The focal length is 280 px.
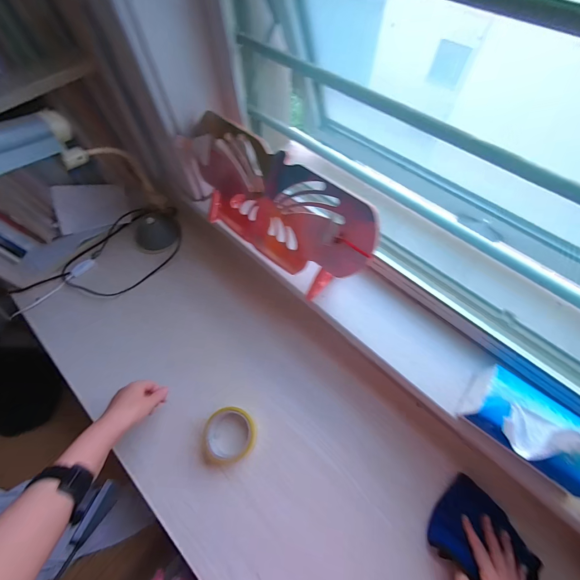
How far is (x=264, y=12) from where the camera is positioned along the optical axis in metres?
0.542

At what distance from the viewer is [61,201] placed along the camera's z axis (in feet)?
2.453

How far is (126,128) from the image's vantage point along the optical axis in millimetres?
701

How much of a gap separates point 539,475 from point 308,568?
0.401m

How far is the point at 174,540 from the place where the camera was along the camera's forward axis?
1.660ft

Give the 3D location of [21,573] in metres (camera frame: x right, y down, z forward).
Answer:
(-0.277, 0.291, 0.291)

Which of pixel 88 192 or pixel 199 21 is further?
pixel 88 192

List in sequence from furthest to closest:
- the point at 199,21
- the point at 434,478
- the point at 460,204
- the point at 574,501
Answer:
the point at 460,204
the point at 434,478
the point at 199,21
the point at 574,501

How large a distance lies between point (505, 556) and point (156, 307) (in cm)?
82.3

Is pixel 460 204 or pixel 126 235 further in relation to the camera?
pixel 126 235

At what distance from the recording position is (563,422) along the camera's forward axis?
38.9 cm

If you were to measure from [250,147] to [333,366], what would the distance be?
1.572 ft

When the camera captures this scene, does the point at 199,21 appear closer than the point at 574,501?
No

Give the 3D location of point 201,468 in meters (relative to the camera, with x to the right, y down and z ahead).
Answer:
(-0.177, 0.354, 0.561)

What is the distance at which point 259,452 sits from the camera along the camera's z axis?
1.888ft

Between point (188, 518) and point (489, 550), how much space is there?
518 mm

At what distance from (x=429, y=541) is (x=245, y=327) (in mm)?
530

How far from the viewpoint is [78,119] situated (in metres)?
0.669

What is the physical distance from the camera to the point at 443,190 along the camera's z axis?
27.00 inches

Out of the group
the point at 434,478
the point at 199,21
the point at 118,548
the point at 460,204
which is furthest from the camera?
the point at 118,548

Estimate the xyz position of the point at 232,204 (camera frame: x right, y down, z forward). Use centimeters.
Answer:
(-12.4, -18.4, 60.7)

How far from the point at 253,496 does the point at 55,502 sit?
1.077 ft

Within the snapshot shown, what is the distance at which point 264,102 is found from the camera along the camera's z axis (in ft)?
2.315
